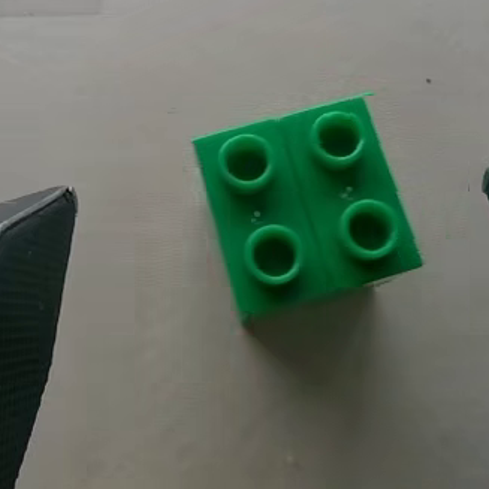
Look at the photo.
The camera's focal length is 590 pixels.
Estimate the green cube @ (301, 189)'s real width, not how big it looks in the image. About 1.3in.
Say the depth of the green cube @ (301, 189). About 4.2in.
